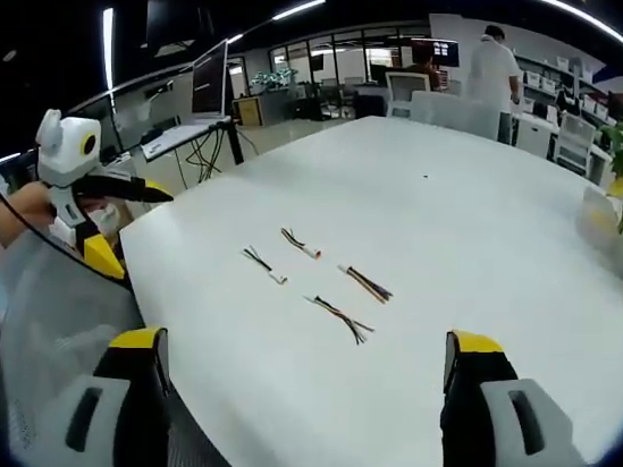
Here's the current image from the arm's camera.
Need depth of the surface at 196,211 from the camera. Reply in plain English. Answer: From the look of it, the surface at 196,211 is 19.1 inches from the camera.
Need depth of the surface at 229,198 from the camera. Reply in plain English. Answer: From the look of it, the surface at 229,198 is 20.0 inches from the camera.
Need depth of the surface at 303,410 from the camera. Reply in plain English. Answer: From the look of it, the surface at 303,410 is 6.7 inches from the camera.
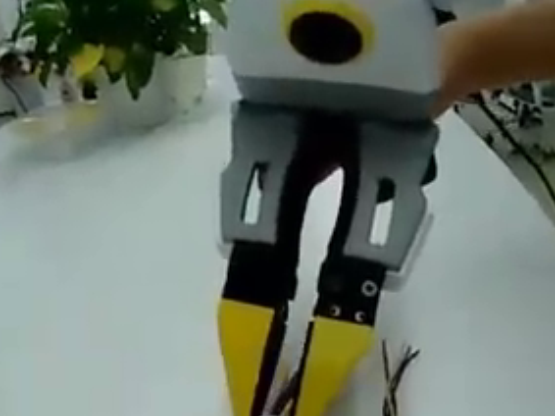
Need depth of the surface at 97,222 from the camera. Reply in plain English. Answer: From the look of it, the surface at 97,222 is 14.8 inches from the camera.
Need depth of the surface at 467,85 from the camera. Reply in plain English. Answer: From the look of it, the surface at 467,85 is 9.2 inches from the camera.
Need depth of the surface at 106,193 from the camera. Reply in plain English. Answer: From the look of it, the surface at 106,193 is 17.2 inches from the camera.
